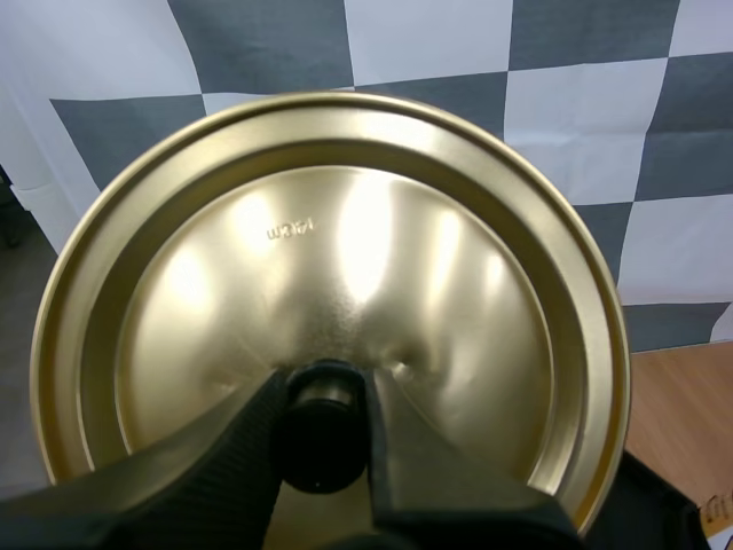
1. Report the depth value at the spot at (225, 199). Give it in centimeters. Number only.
14.9
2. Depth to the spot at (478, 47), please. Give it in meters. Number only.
0.432
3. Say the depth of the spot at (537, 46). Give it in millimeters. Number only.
433
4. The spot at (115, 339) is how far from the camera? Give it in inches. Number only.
5.8
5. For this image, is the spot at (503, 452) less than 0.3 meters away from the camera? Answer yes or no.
Yes
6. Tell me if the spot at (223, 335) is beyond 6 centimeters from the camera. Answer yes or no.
Yes
